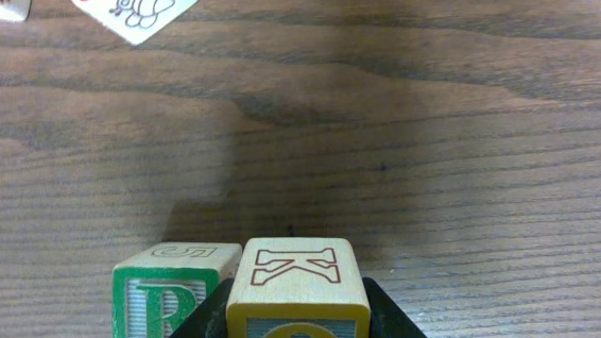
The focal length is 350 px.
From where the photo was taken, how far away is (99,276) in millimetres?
122

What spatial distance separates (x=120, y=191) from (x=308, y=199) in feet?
0.221

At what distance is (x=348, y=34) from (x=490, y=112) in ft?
0.180

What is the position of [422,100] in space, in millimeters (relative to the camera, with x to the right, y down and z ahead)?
(41, -23, 119)

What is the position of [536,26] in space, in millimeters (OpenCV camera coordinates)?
(80, -48, 118)

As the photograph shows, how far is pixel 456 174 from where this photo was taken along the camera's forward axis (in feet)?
0.390

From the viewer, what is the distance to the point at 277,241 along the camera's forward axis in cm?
9.5

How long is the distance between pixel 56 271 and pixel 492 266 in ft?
0.510

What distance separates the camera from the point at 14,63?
0.123 meters

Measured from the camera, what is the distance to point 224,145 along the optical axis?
0.396 ft

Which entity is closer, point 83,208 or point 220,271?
point 220,271

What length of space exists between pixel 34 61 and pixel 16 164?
1.50 inches

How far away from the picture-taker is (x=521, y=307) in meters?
0.118

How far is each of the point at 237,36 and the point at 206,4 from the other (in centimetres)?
1.6

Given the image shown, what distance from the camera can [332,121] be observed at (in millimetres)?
120

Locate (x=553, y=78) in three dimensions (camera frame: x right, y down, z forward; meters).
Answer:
(0.085, -0.031, 0.118)

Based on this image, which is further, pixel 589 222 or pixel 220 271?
pixel 589 222

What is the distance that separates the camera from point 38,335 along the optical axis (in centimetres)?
12.3

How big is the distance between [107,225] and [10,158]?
44 millimetres

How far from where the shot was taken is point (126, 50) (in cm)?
12.2
